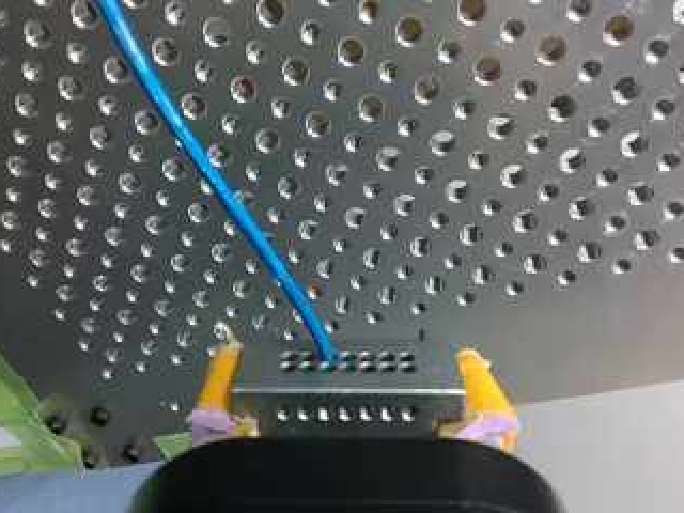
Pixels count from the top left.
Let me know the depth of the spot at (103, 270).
Roughly 281 mm

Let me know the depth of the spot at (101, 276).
Roughly 285 mm

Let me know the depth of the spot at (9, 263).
Roughly 285 mm

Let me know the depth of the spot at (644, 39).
Roughly 201 mm

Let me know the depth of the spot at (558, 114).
Roughly 221 mm

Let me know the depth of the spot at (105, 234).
Roughly 270 mm

